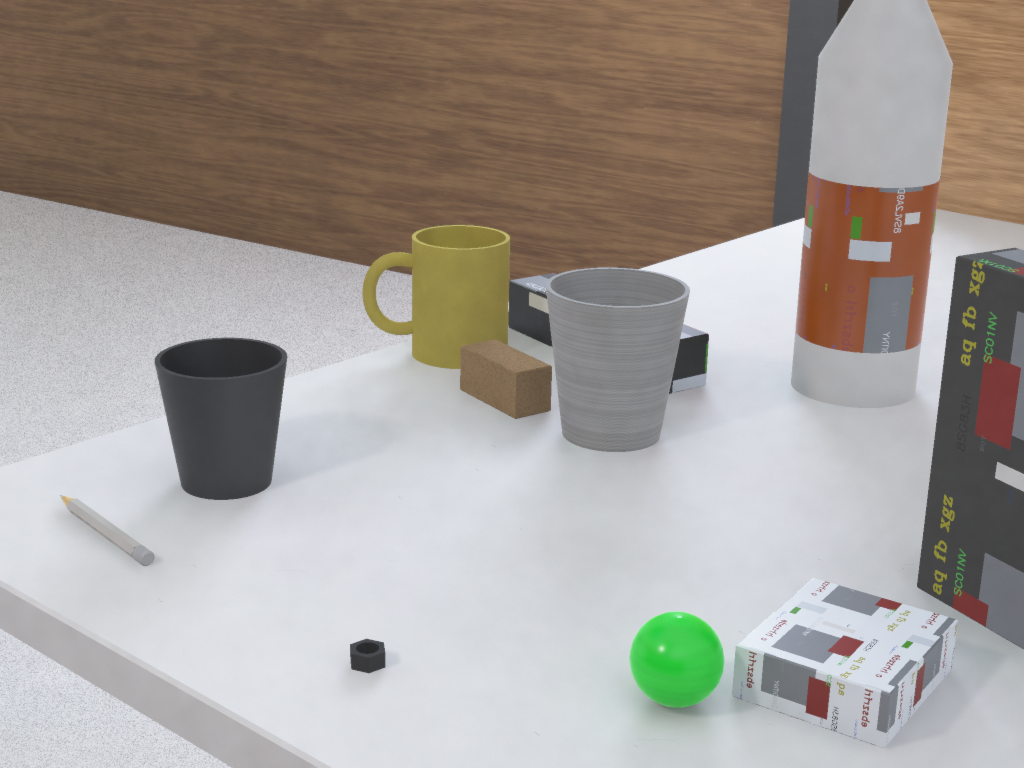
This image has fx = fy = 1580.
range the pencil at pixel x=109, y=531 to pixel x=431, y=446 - 9 inches.
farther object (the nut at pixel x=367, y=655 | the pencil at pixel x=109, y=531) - The pencil.
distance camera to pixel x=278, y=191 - 189 inches.
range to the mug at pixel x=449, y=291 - 45 inches.
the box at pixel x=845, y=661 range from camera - 28 inches.
